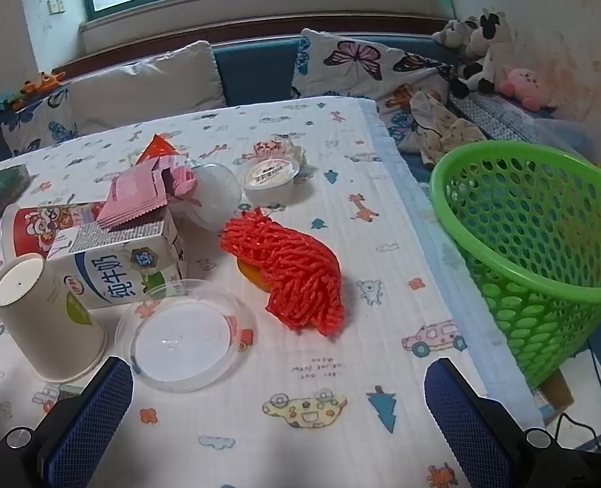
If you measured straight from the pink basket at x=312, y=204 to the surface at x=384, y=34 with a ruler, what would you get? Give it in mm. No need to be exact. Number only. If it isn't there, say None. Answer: None
At which pixel can you see a green basket, and how far away, in mm? If it isn't there, say None. Answer: x=547, y=256, 444 mm
